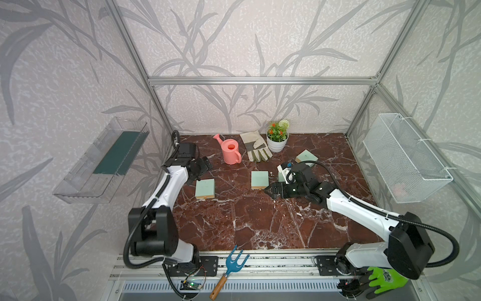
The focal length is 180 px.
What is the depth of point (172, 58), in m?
0.89
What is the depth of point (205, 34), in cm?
82.0
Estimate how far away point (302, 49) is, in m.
0.87
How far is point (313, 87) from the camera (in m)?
1.03
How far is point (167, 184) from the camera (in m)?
0.53
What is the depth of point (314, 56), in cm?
89.6
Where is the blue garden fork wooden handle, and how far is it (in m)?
(231, 266), 0.756 m
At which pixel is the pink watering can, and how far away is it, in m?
(231, 155), 1.026 m
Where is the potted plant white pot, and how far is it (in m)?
(277, 134), 1.023 m
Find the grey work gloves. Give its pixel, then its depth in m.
(257, 149), 1.139 m
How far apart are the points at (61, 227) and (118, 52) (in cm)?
68.8
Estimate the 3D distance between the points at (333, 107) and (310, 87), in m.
0.22
